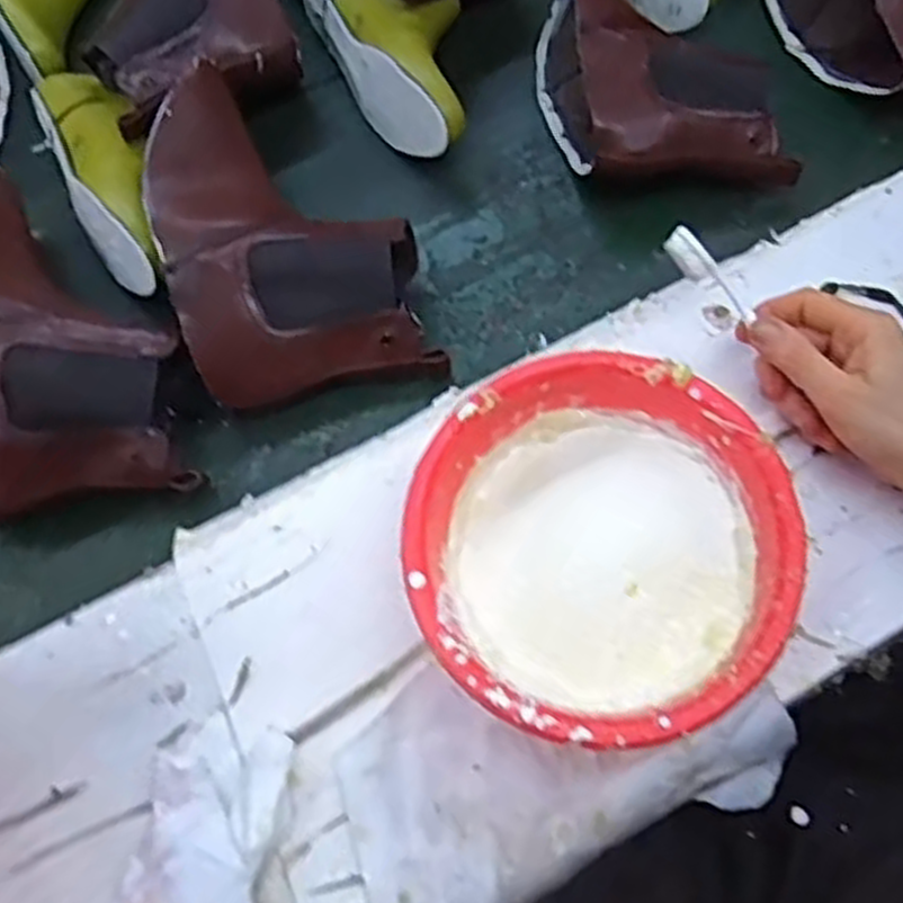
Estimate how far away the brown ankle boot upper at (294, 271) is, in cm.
60.7
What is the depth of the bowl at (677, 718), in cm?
46.8
